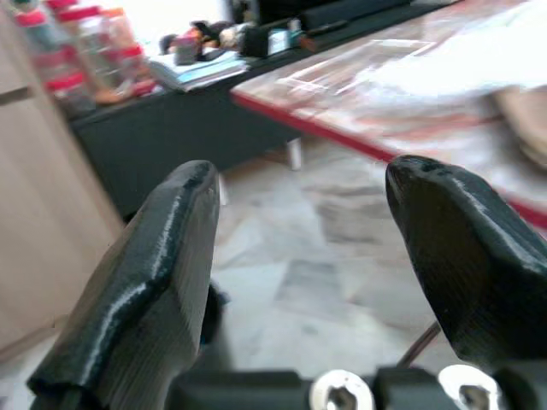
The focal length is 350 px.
please estimate depth for the spot at (127,65)
I need it in centimeters. Just the number.
Answer:
107.3
please estimate depth for the spot at (111,69)
I need it in centimeters. Just the number.
Answer:
103.9
please estimate depth for the spot at (439,125)
I need it in centimeters. Just the number.
Answer:
28.4
please estimate depth for the spot at (391,111)
I need it in centimeters. Just the number.
Answer:
31.8
